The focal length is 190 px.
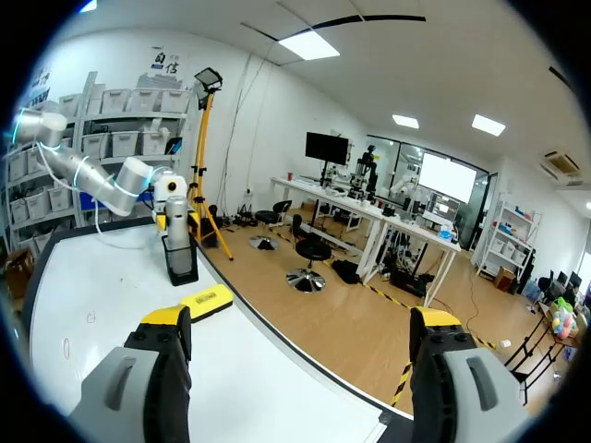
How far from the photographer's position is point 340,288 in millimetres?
1779

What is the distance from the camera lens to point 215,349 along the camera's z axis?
260 millimetres

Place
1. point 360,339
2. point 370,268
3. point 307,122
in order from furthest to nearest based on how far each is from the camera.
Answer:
point 307,122 → point 370,268 → point 360,339

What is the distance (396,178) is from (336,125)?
7.976ft

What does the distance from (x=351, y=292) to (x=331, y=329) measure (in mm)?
545

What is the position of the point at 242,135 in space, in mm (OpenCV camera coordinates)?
(-847, -1326, 2542)

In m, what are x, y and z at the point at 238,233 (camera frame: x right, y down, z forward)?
(-0.820, 0.095, 2.503)

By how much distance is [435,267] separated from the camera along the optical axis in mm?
2654

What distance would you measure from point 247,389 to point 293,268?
178.9 cm

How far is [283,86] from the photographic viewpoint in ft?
8.79

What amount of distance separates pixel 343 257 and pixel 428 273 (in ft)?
4.21

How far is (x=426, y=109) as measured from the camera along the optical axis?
2.61 meters

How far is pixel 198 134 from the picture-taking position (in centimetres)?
197.1

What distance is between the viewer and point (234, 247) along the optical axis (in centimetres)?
212.2

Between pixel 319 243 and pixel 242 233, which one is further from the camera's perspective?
pixel 242 233

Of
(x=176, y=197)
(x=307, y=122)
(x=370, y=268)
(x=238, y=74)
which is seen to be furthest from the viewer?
(x=307, y=122)

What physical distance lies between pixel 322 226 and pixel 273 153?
1496 mm

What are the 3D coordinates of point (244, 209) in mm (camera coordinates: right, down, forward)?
(-901, -271, 3035)

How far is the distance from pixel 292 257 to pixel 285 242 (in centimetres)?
36.5

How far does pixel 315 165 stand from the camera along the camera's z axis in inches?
157.27

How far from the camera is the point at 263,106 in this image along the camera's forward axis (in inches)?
102.40

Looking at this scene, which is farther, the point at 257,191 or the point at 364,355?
the point at 257,191
